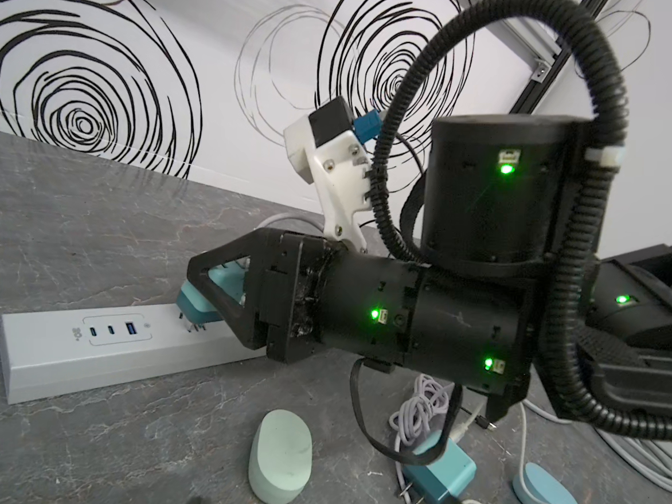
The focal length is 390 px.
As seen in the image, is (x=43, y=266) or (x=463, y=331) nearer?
(x=463, y=331)

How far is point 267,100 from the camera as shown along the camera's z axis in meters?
0.621

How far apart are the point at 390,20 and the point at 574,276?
61.3 cm

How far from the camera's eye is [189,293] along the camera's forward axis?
0.261m

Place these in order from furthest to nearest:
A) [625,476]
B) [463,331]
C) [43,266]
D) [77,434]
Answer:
[625,476], [43,266], [77,434], [463,331]

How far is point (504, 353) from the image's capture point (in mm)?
161

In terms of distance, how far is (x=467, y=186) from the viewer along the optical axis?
15.2cm

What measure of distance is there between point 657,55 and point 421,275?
2.642ft

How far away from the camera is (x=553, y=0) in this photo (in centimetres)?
14.3

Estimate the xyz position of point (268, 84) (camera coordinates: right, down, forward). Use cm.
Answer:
(-10.6, -23.7, 60.9)

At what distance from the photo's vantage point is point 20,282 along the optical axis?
288 mm

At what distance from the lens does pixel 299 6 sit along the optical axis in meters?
0.574

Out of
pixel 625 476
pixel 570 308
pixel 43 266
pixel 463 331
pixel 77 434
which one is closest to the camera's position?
pixel 570 308

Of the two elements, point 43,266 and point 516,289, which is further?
point 43,266

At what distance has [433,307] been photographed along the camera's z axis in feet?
0.575

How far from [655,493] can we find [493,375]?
540 mm

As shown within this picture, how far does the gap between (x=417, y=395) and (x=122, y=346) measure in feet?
0.906

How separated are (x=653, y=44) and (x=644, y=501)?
69.5 centimetres

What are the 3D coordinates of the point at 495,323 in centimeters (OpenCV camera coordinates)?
(6.7, 2.9, 16.3)

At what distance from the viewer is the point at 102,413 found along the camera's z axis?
0.777ft

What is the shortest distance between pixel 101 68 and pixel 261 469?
0.504 m

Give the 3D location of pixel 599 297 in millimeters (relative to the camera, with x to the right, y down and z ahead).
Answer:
(112, 19, 168)

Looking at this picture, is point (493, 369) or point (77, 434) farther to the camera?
point (77, 434)
